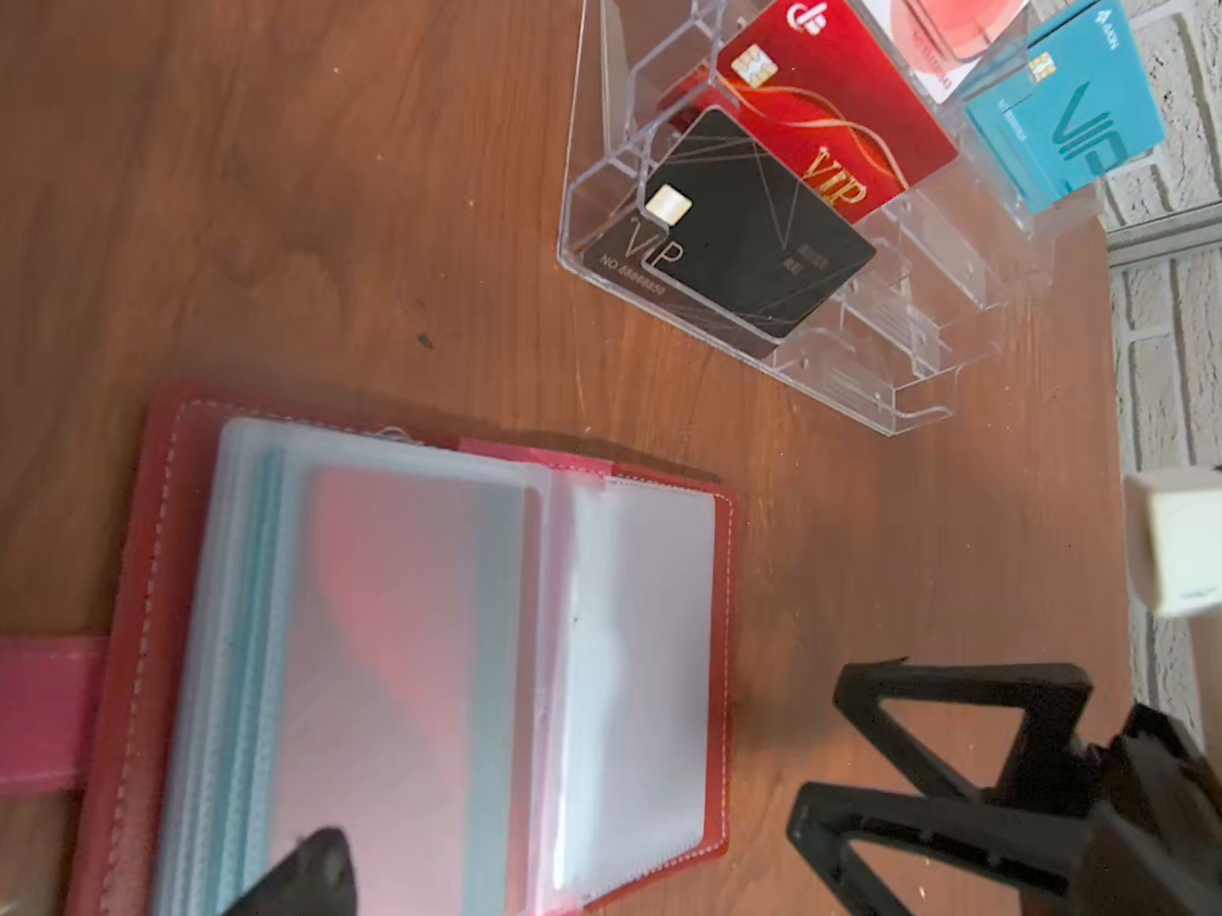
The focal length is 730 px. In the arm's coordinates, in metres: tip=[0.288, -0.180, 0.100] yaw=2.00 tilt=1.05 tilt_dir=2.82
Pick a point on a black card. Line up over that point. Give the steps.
Black card: at (764, 251)
Where the gripper would land: (422, 786)
Gap right in the picture: about 0.089 m
Gap up in the picture: about 0.129 m
Picture right, in the arm's axes = (cos(yaw), sin(yaw)) = (cos(2.00), sin(2.00)) = (-0.416, 0.909)
Picture up, in the arm's axes = (-sin(yaw), cos(yaw)) = (-0.909, -0.416)
Move = gap right * picture right + gap up * picture up = 0.089 * (-0.416, 0.909) + 0.129 * (-0.909, -0.416) = (-0.154, 0.027) m
New position = tip + move = (0.288, -0.180) + (-0.154, 0.027) = (0.134, -0.153) m
Distance to move = sqrt((-0.154)^2 + 0.027^2) = 0.156 m
Already lined up (within 0.02 m)? 0.156 >= 0.02, so no
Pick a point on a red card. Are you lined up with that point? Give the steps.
Red card: at (829, 105)
Where the gripper would land: (422, 786)
Gap right in the picture: about 0.083 m
Gap up in the picture: about 0.160 m
Picture right, in the arm's axes = (cos(yaw), sin(yaw)) = (cos(2.00), sin(2.00)) = (-0.416, 0.909)
Picture up, in the arm's axes = (-sin(yaw), cos(yaw)) = (-0.909, -0.416)
Move = gap right * picture right + gap up * picture up = 0.083 * (-0.416, 0.909) + 0.160 * (-0.909, -0.416) = (-0.180, 0.009) m
New position = tip + move = (0.288, -0.180) + (-0.180, 0.009) = (0.108, -0.171) m
Distance to move = sqrt((-0.180)^2 + 0.009^2) = 0.180 m
Lined up (within 0.02 m)? 0.180 >= 0.02, so no
